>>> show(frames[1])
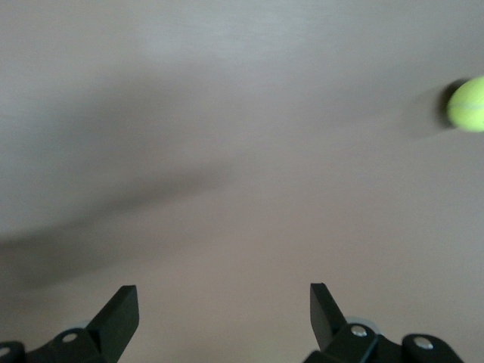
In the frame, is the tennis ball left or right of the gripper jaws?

Right

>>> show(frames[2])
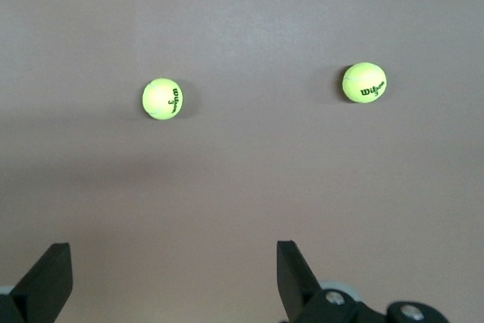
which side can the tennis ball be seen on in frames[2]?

Left

